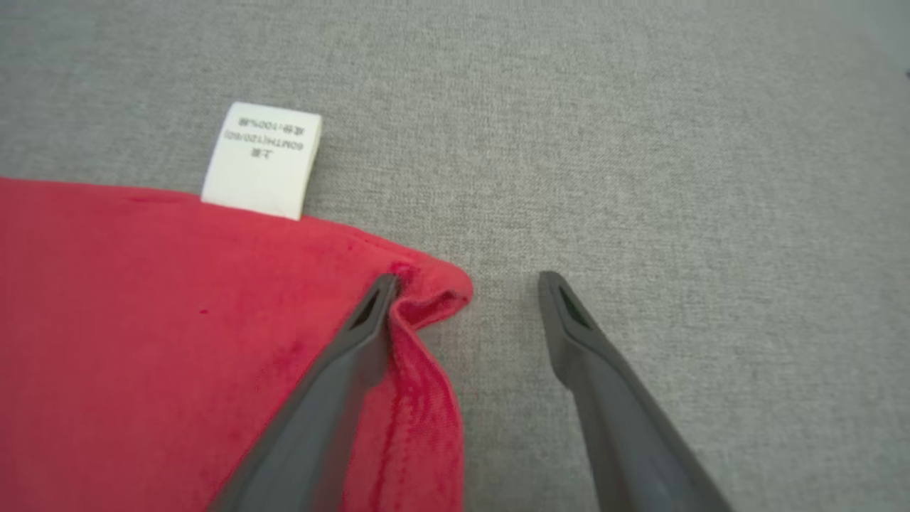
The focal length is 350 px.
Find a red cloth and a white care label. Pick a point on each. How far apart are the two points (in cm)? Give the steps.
Red cloth: pixel (178, 299), depth ≈ 9.1 cm
White care label: pixel (260, 166), depth ≈ 9.9 cm
Difference in the image plane ≈ 4.1 cm
Depth difference = 9.9 − 9.1 = 0.8 cm
Total distance = √(difference in the image plane² + depth difference²) = √(4.1² + 0.8²) = 4.2 cm
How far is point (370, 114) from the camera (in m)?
0.124
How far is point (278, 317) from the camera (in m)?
0.092
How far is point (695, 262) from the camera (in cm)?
11.8
